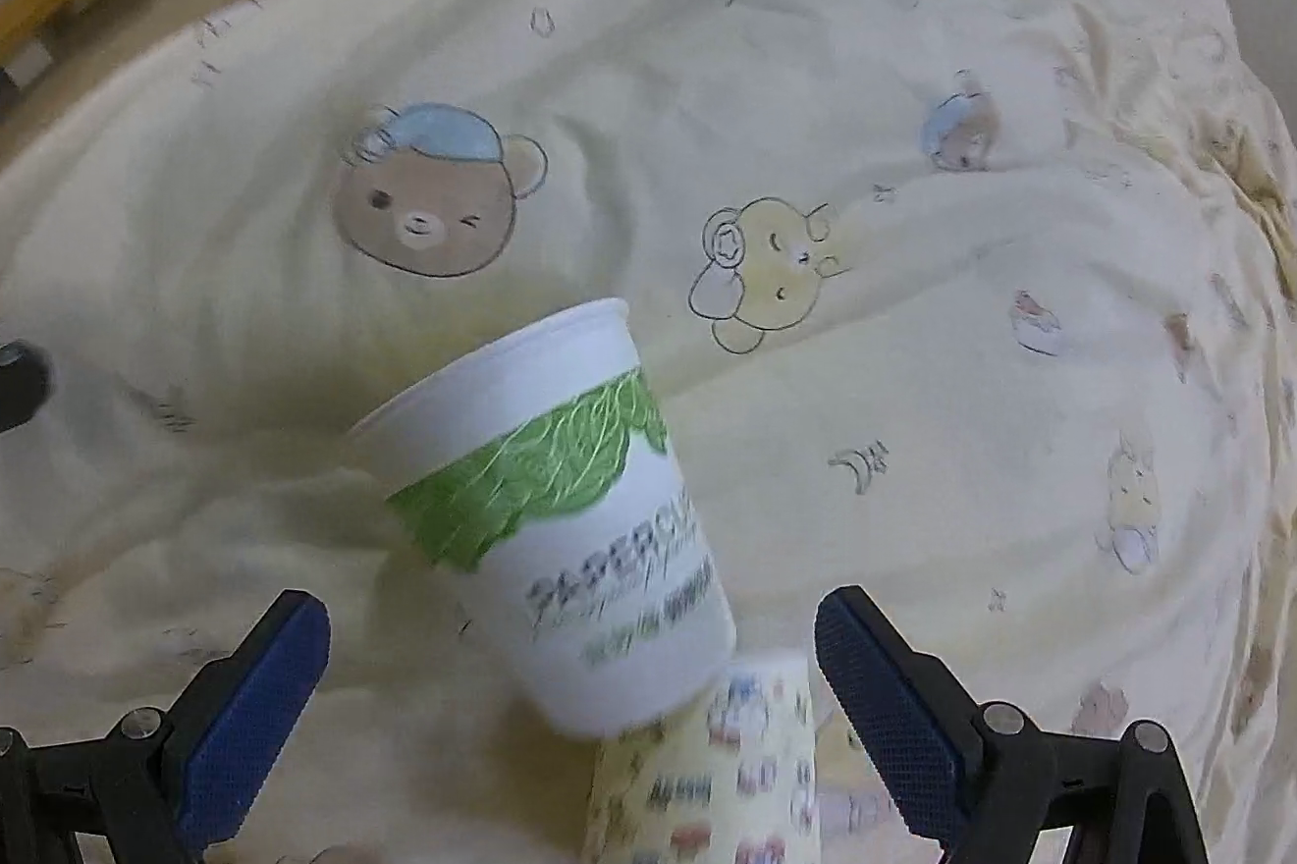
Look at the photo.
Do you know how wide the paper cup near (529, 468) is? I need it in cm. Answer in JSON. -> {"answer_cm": 5.3}
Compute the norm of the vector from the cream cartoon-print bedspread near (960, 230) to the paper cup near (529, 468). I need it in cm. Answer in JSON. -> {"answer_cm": 18.7}
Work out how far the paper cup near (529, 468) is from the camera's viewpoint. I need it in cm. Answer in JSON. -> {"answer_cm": 10.8}
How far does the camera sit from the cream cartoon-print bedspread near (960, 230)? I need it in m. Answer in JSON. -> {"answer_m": 0.183}
